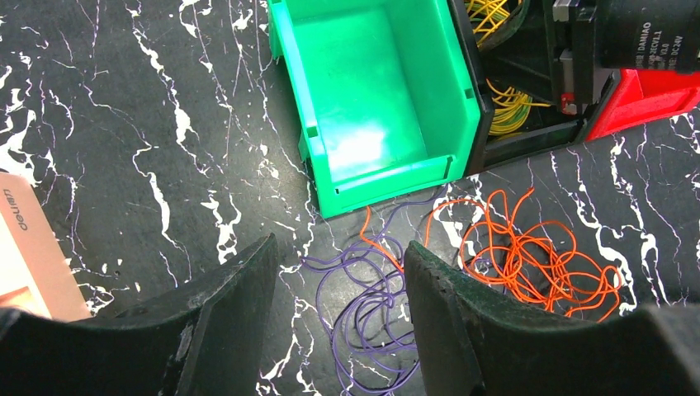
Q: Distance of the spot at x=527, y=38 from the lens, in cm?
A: Approx. 21.8 cm.
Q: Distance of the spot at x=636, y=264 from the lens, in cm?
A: Approx. 34.9 cm.
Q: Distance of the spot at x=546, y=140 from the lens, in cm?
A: Approx. 29.7 cm.
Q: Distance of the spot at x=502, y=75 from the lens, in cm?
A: Approx. 25.6 cm.
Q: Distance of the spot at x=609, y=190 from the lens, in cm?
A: Approx. 34.9 cm.
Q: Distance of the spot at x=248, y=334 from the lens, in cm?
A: Approx. 10.7 cm.
